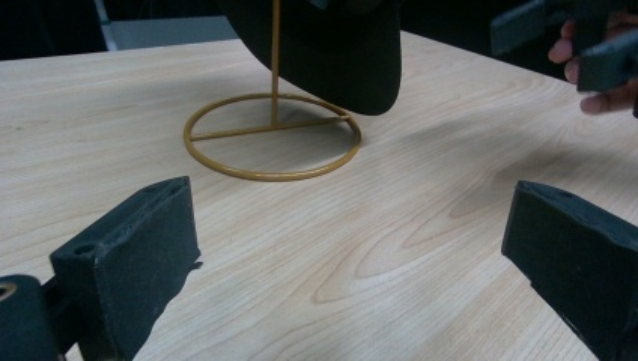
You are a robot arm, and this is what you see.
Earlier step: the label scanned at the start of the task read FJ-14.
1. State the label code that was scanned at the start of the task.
The label code scanned was FJ-14.
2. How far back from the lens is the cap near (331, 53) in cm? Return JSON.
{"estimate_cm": 24}
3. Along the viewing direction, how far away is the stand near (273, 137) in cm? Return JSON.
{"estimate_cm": 29}
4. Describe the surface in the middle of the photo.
A light wood-grain tabletop
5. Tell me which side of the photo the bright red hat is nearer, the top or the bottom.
The hat is black rather than bright red, and it is nearer the top.
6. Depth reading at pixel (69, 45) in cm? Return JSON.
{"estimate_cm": 141}
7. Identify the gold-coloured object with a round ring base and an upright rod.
It is a metal stand.
